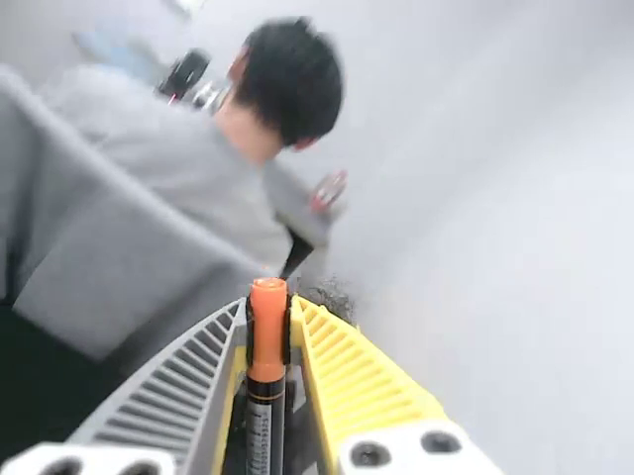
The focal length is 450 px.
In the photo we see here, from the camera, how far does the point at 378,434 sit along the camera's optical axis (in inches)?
3.04

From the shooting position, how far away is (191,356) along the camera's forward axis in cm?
10.5

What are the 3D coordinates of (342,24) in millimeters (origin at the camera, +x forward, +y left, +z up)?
(1730, -139, 795)

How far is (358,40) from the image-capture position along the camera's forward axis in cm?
174.0

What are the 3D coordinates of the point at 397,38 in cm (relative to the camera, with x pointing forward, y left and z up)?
(172.5, -35.1, 73.9)

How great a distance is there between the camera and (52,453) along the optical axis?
0.226ft

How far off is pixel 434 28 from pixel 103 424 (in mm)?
1887

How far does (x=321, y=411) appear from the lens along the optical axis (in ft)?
0.30

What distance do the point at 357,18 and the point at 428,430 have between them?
185.5cm

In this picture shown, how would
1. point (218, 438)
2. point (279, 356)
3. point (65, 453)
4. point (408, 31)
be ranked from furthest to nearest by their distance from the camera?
point (408, 31) → point (279, 356) → point (218, 438) → point (65, 453)

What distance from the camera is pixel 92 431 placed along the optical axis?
0.08 m

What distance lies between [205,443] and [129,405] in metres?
0.02

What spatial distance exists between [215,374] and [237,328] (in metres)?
0.02

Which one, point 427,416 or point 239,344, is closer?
point 427,416

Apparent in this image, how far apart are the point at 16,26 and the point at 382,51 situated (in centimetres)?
138.0

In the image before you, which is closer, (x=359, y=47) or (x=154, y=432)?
(x=154, y=432)

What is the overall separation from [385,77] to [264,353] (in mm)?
1785

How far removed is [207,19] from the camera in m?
1.76

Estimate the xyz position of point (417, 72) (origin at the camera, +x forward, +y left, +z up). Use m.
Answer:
(1.757, -0.435, 0.619)

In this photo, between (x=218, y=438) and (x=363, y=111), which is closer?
(x=218, y=438)

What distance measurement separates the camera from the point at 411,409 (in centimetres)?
8.9

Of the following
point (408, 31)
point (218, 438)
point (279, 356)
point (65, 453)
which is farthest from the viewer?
point (408, 31)

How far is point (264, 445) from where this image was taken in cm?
14.9
